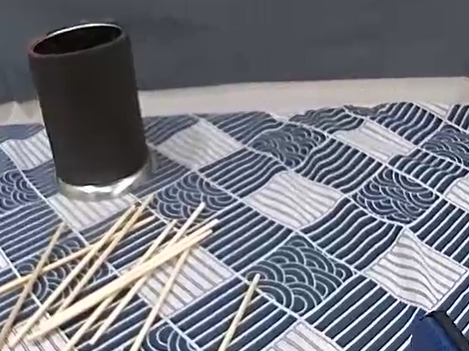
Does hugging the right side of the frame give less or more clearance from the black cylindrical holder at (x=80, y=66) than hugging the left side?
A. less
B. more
B
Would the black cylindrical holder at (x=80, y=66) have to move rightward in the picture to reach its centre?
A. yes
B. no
A
